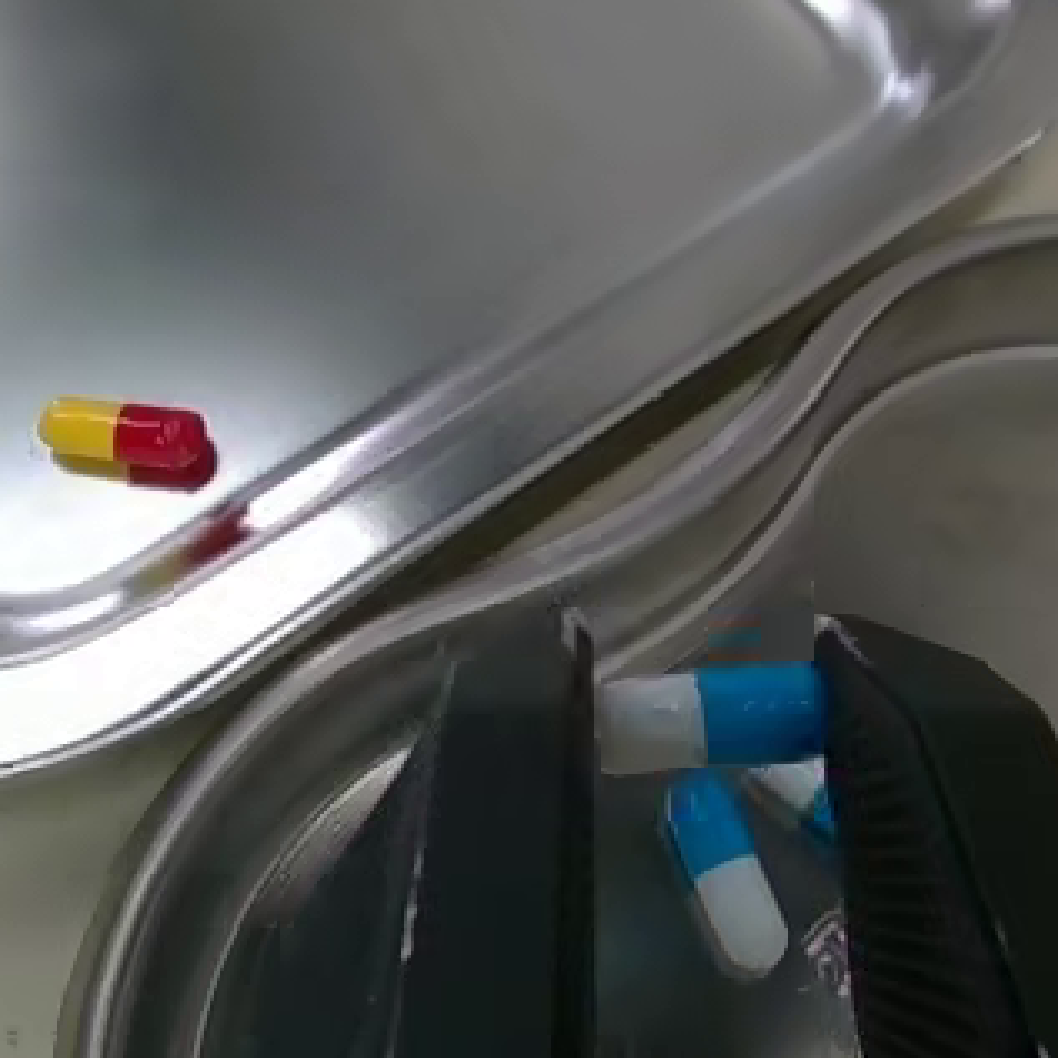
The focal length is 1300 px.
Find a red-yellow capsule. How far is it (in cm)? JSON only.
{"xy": [85, 428], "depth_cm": 16.0}
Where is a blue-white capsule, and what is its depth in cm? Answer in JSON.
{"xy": [722, 712], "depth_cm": 9.7}
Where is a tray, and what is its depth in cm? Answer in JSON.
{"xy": [375, 111], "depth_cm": 19.8}
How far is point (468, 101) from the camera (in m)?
0.200
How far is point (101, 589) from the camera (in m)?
0.157
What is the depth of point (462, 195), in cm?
19.2
